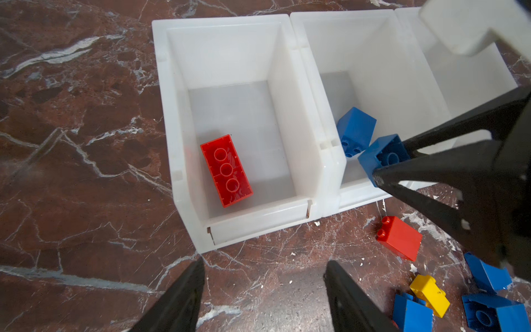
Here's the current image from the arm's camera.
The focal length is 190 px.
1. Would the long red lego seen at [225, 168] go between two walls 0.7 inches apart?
Nope.
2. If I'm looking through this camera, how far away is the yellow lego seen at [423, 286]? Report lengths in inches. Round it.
8 inches.
